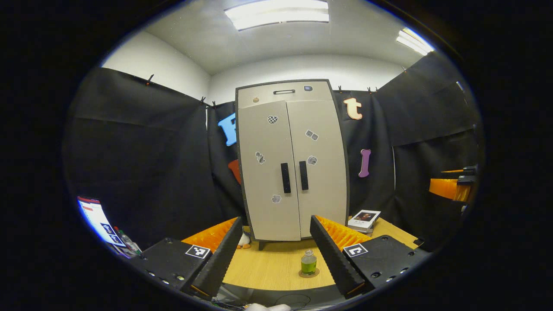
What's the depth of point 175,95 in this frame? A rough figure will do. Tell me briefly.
From where the picture was taken, point 175,95 is about 29 inches away.
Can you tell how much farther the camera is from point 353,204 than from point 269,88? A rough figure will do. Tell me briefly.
The additional distance from the camera to point 353,204, beyond point 269,88, is 16 inches.
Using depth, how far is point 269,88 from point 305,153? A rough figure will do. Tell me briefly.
As the crow flies, point 269,88 to point 305,153 is 16 inches.
